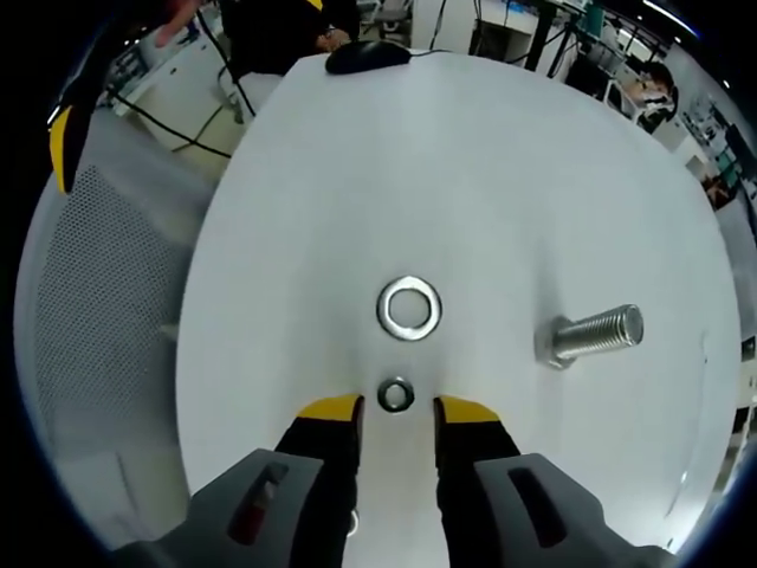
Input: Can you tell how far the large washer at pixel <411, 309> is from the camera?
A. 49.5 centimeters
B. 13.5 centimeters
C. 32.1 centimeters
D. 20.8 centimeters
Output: B
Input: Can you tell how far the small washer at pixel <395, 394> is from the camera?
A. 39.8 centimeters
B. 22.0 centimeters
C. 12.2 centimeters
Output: C
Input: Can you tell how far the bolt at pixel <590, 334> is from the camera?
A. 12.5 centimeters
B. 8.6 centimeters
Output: B
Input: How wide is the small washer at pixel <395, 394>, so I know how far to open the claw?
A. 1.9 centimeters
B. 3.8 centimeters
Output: A
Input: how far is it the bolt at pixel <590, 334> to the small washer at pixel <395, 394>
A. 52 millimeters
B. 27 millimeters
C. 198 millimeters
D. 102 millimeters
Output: D
